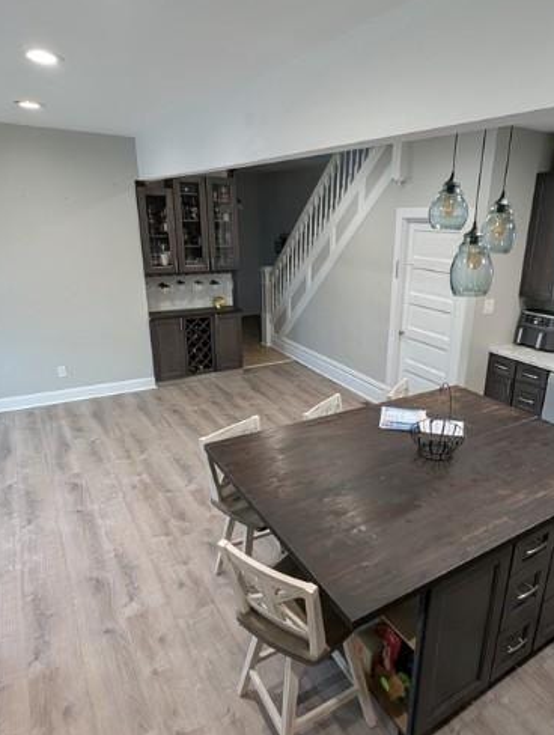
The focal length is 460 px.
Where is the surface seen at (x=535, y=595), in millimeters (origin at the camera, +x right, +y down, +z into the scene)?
(1165, 1027, 1915)

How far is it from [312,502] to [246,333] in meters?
6.56

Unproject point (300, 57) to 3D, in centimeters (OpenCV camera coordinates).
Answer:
(14, -154, 235)

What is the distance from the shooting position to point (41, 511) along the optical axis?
3.52 m

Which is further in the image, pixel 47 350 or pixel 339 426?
pixel 47 350

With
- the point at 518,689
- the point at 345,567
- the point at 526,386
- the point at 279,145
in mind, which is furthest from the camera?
the point at 526,386

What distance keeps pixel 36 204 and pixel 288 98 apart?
344 cm

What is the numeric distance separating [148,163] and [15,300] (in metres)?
1.94

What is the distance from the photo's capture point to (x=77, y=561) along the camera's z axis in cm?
300

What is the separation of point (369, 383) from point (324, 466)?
333cm

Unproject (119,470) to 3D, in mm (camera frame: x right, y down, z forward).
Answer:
(-1275, 874, 4025)

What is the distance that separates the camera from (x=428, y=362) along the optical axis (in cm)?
446

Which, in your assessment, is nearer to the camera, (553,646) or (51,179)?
(553,646)

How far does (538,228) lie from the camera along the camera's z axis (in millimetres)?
3753

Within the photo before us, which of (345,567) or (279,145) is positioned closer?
(345,567)

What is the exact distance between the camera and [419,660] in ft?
5.31

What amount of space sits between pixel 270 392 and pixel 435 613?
4176mm

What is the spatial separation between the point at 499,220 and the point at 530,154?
227cm

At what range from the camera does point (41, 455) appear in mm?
4339

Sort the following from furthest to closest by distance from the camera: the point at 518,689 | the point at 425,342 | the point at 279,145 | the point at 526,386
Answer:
the point at 425,342 → the point at 526,386 → the point at 279,145 → the point at 518,689

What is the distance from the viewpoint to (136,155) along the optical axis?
5.16 metres

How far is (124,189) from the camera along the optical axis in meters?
5.24

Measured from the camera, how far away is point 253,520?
2.30 meters
